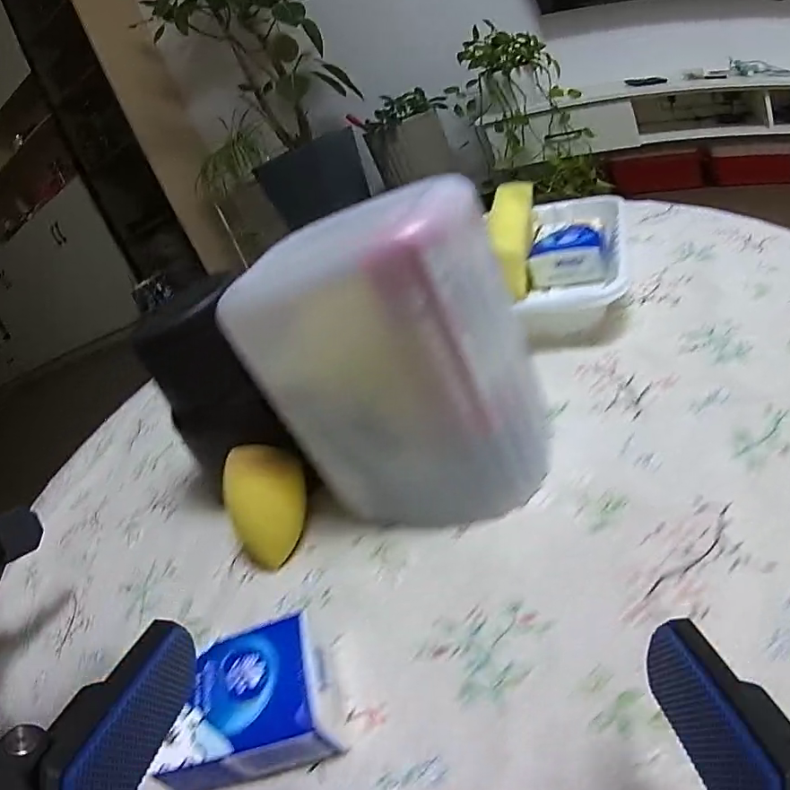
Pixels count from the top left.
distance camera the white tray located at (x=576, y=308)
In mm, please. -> Somewhere near 285 mm.
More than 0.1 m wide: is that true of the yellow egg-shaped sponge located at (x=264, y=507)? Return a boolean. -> false
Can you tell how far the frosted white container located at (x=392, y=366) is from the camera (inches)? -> I'd estimate 7.4 in.
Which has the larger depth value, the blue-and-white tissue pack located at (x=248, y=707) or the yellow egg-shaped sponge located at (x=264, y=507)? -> I'd go with the yellow egg-shaped sponge.
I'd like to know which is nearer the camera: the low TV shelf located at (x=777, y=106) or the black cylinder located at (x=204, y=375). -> Looks like the black cylinder.
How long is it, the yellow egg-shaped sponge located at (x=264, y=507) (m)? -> It's 0.060 m long.
